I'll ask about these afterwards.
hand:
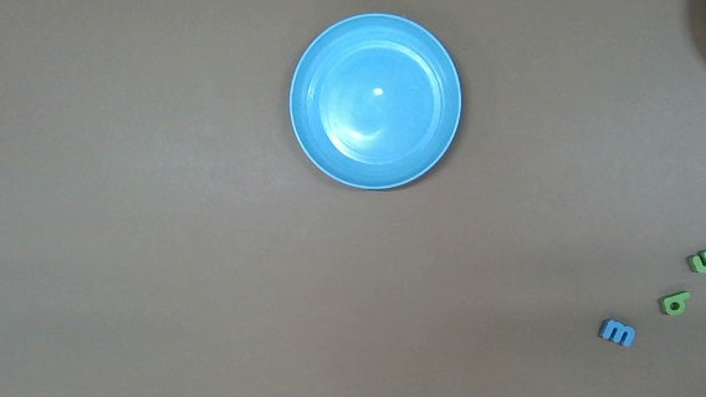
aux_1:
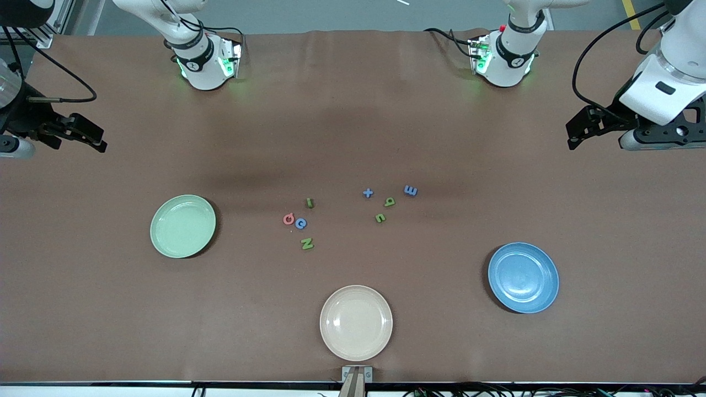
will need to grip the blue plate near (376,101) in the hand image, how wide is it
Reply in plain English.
That'd be about 20 cm.
